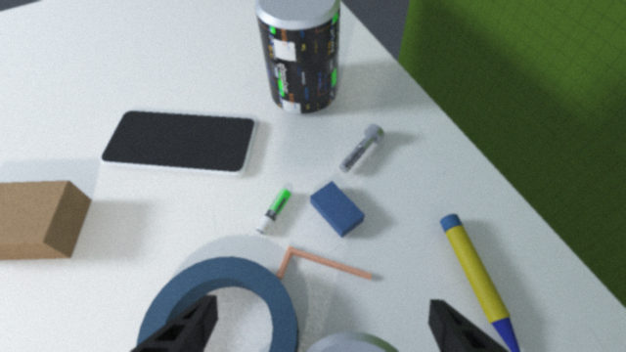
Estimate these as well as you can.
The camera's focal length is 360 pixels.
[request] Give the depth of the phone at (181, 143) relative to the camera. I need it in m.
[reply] 0.357 metres.
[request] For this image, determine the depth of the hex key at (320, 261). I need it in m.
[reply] 0.290 metres.
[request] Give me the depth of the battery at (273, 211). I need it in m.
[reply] 0.310 metres.
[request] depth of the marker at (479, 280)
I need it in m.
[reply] 0.268 metres.
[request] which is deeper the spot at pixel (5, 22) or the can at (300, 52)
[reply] The spot at pixel (5, 22).
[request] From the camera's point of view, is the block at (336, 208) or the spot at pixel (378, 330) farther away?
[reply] The block at (336, 208).
